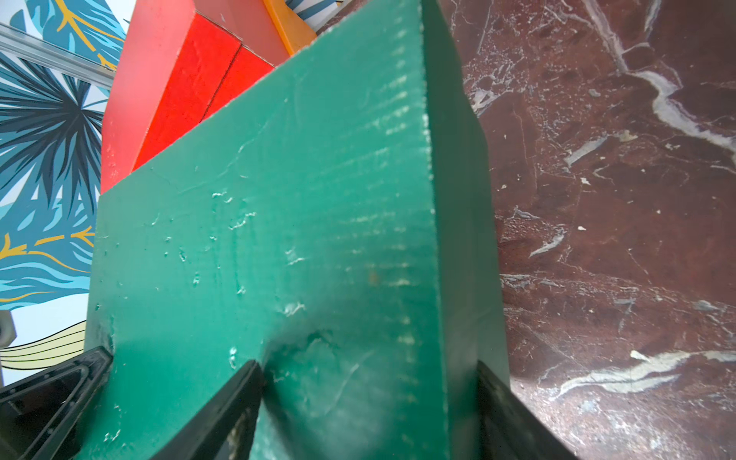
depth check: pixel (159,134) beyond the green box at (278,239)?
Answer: yes
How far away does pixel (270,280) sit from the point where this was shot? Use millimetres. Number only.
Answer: 93
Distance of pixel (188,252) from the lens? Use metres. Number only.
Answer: 0.135
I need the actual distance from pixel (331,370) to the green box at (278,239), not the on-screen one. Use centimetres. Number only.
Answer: 4.4
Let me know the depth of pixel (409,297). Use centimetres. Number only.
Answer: 6.4
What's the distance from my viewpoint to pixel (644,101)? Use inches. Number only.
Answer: 8.6
